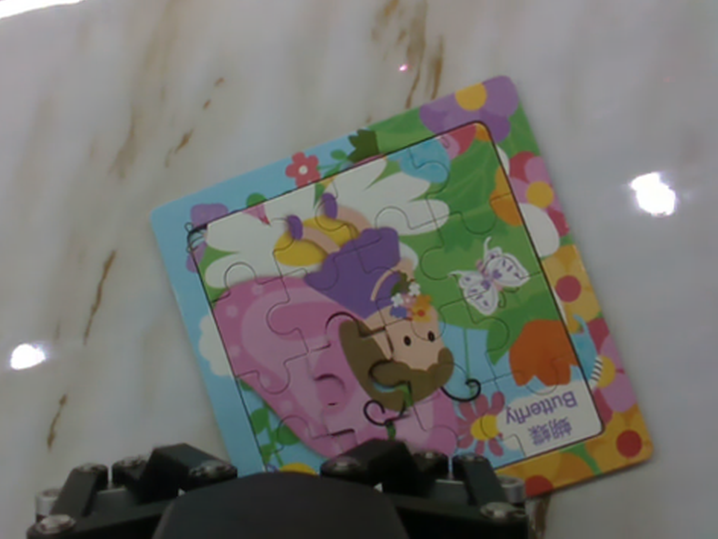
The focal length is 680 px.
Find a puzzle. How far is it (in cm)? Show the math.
Pixel: (385, 293)
Edge pixels: (214, 403), (580, 265)
Size in the image = sqrt((580 - 214)^2 + (403 - 265)^2) = 391 px
True size ≈ 14.6 cm
Depth = focal length * true size / size in the image = 680 * 14.6 / 391 = 25.4 cm
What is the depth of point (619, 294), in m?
0.252
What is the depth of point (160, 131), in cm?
27.8
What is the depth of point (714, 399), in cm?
24.7
